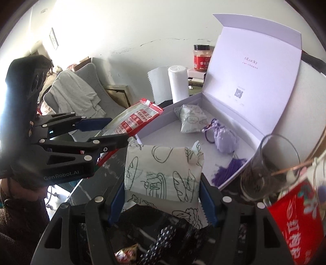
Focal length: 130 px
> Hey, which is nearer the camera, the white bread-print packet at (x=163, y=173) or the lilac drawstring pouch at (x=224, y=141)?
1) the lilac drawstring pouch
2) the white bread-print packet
2)
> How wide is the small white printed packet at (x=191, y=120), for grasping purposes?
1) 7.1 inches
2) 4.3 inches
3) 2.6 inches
3)
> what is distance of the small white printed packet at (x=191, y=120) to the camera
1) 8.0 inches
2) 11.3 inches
2)
